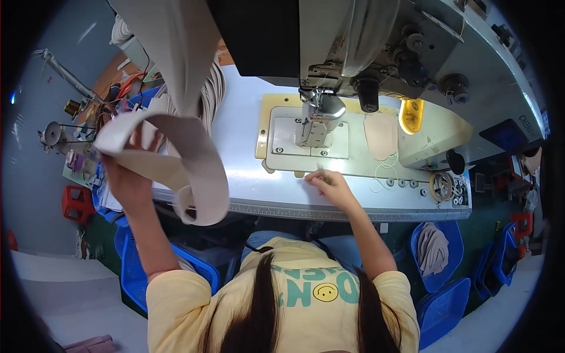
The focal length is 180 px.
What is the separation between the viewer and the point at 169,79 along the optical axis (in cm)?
60.2

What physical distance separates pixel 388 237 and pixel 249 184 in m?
1.056

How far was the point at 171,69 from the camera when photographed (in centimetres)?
58.0

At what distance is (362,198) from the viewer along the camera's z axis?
41.9 centimetres

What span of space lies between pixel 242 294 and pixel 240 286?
0.060 feet

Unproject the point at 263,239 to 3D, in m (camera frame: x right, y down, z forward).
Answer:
(-0.049, 0.185, 0.541)

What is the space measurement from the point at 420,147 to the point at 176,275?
0.549 meters

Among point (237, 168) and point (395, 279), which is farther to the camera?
point (237, 168)

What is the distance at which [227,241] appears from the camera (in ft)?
3.845

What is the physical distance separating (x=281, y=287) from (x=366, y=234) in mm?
219

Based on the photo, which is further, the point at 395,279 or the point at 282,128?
the point at 282,128

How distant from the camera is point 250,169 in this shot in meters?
0.463

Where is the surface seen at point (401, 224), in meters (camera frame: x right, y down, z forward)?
(0.814, 0.304, 0.980)

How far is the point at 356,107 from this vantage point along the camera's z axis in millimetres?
450

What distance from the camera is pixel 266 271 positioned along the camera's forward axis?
0.252 m

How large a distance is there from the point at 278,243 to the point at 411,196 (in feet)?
1.319

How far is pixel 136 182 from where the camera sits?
0.189 metres

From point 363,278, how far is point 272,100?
492mm

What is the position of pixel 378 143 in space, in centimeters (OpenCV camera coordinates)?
(26.9, -9.6, 43.0)

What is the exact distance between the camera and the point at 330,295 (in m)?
0.217
